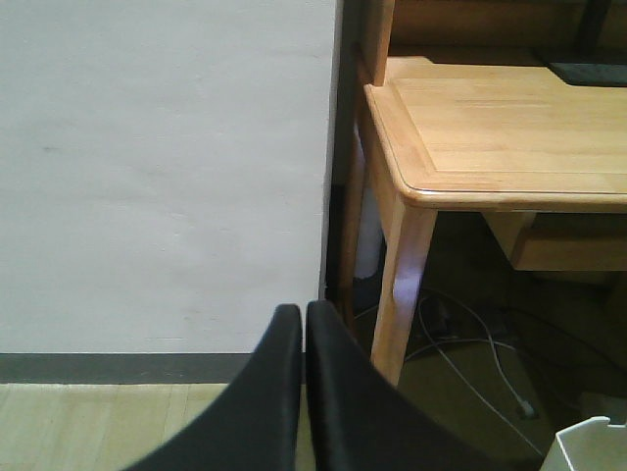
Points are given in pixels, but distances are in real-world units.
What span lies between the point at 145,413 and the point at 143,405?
0.076 ft

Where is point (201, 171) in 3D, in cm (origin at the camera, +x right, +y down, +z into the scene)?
(-17.3, -7.5, 84.1)

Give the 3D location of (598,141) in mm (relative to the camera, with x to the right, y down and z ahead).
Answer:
(351, -86, 581)

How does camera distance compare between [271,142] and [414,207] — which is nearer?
[414,207]

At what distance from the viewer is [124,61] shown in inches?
28.75

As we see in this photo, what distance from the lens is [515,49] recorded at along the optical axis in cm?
83.0

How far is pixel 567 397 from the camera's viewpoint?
118.8 cm

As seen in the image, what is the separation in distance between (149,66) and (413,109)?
15.63 inches

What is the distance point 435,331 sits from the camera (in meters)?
1.333

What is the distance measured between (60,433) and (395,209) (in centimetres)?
97.7

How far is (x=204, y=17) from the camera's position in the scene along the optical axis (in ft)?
2.162

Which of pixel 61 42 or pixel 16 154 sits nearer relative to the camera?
pixel 61 42

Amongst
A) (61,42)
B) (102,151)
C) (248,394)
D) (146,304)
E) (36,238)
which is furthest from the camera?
(146,304)

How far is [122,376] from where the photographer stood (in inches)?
46.18

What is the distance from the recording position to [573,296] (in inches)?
57.30

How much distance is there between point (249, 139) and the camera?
2.462ft

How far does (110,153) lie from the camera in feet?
2.676

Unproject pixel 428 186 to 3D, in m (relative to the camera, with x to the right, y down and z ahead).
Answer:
(0.132, -0.029, 0.508)

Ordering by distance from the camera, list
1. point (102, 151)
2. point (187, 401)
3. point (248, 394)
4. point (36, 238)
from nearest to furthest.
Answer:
point (248, 394) → point (102, 151) → point (36, 238) → point (187, 401)

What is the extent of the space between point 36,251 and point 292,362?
0.996 meters

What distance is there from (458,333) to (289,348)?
1345mm

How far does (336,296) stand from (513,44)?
0.722 meters
